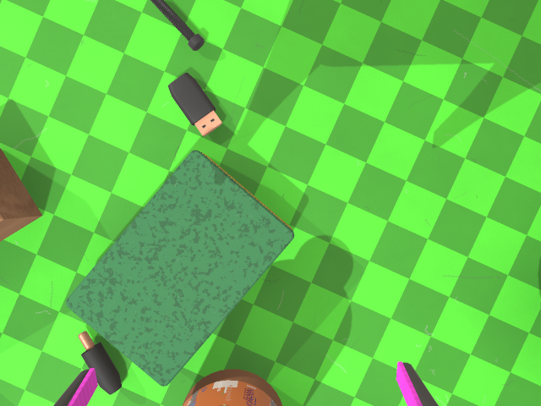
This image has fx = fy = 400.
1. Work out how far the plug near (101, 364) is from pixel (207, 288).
8.3 cm
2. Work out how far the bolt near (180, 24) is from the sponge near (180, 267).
14.1 cm
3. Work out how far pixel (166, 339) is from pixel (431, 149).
19.1 cm
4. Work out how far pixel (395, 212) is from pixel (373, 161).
3.4 cm
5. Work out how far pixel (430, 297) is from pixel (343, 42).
16.4 cm
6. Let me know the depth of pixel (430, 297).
24.5 cm
